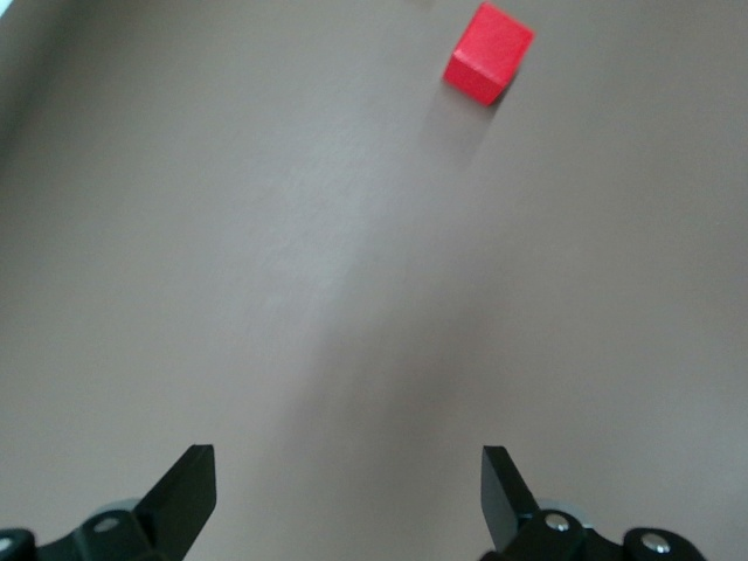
How big a vertical shift, in the tool frame, aims the gripper at the red block (metres)? Answer in a sentence. In the wrist camera image, the vertical offset of the red block from the gripper's pointing line is 0.229 metres up.
lateral offset of the red block from the gripper fingers (metres)? Answer in a sentence. Relative to the jaws, the side-to-side position of the red block is 0.098 metres to the right.
Need depth of the red block from the camera. Give it in metres. Answer in a sentence. The red block has a depth from the camera of 0.347 metres.
